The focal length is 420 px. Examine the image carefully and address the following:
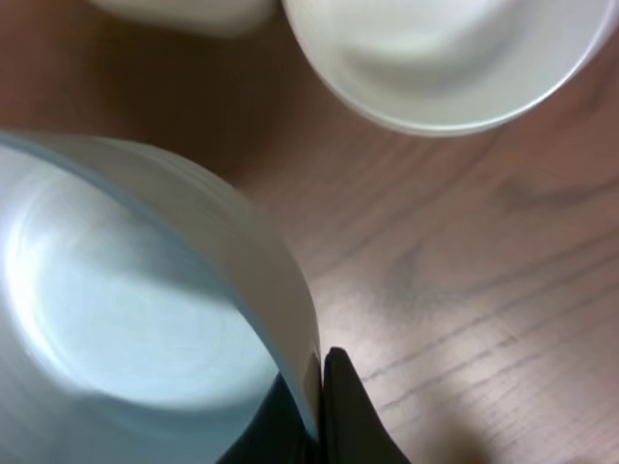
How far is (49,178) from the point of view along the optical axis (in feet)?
0.368

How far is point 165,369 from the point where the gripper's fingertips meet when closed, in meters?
0.058

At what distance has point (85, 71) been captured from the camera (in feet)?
0.652

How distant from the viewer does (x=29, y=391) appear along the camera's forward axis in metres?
0.129

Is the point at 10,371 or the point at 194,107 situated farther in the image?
the point at 194,107

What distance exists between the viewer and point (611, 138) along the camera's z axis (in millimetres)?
190

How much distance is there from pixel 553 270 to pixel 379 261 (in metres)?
0.088

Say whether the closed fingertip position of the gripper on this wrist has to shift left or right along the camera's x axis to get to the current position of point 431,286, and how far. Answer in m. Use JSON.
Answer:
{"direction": "right", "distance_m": 0.062}

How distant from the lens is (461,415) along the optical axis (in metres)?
0.236

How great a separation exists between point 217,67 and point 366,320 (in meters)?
0.147

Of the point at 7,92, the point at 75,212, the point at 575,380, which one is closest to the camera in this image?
the point at 75,212

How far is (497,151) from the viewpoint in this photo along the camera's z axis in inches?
7.68

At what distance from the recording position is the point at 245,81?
0.195m

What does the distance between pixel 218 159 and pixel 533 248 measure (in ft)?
0.531

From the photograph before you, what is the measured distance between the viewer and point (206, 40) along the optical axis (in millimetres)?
191

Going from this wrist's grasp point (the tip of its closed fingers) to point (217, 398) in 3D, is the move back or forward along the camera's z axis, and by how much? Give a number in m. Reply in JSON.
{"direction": "forward", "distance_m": 0.036}

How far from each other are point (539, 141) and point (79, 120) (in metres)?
0.221

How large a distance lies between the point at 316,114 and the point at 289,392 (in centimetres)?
15.0

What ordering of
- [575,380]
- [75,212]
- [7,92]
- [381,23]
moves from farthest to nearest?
[575,380] > [7,92] > [381,23] > [75,212]

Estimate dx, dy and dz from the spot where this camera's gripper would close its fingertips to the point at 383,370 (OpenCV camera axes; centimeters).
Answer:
(4.0, 4.2, 13.6)

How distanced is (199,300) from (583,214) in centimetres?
18.5

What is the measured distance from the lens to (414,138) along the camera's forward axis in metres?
0.196

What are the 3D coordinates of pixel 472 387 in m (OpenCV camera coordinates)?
(0.090, 0.086, 0.230)

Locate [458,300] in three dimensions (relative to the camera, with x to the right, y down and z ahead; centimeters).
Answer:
(7.8, 3.6, 21.7)

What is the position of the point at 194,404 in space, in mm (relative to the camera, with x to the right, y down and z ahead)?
(-37, 55, 133)

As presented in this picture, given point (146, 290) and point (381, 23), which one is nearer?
point (146, 290)

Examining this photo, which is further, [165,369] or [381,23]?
[381,23]
